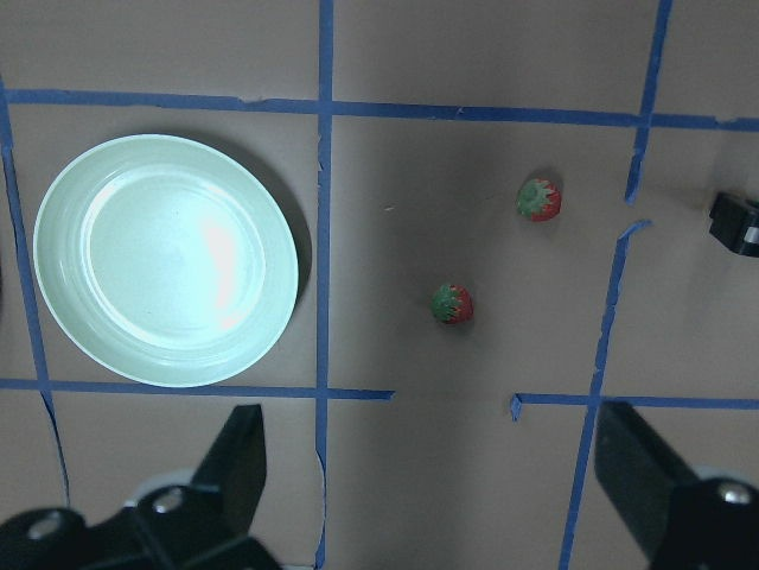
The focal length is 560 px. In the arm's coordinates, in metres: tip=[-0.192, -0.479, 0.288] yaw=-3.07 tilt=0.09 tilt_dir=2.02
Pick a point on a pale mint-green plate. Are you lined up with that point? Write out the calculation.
Pale mint-green plate: pixel (167, 261)
Where the gripper would land: (399, 227)
Offset right in the image ≈ -0.183 m
Offset up in the image ≈ -0.022 m
Image right, in the arm's axes = (cos(yaw), sin(yaw)) = (cos(-3.07), sin(-3.07)) = (-0.997, -0.072)
Image up, in the arm's axes = (-sin(yaw), cos(yaw)) = (0.072, -0.997)
Move = offset right * image right + offset up * image up = -0.183 * (-0.997, -0.072) + (-0.022) * (0.072, -0.997) = (0.181, 0.035) m
Goal = tip + move = (-0.192, -0.479) + (0.181, 0.035) = (-0.011, -0.444) m
Length of the move = sqrt(0.181^2 + 0.035^2) = 0.184 m
Lined up (within 0.02 m)? 0.184 >= 0.02, so no
